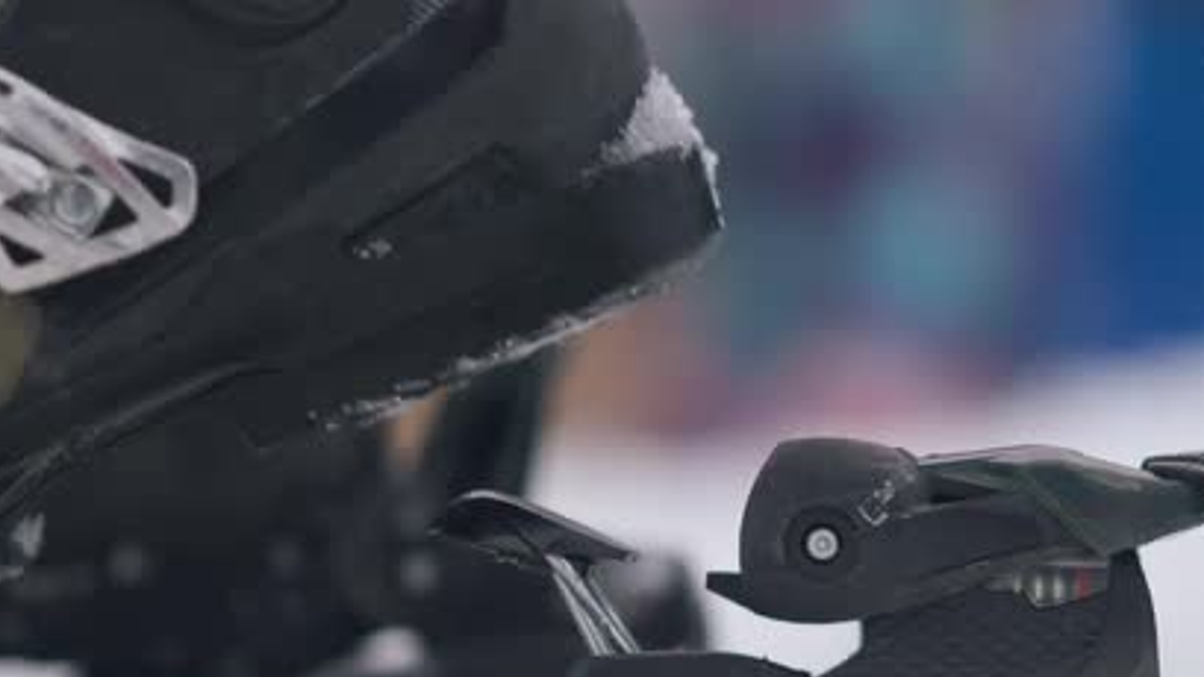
Prompt: Does the width of the snow crystal clump located at [660, 128] exceed 0.9 centimeters? (Y/N)
Response: Y

Prompt: Distance between the snow crystal clump located at [660, 128] and the ski boot heel located at [498, 284] please
Response: approx. 5.5 centimeters

Prompt: Okay, and how long is the ski boot heel located at [498, 284]?
Response: approx. 12.9 centimeters

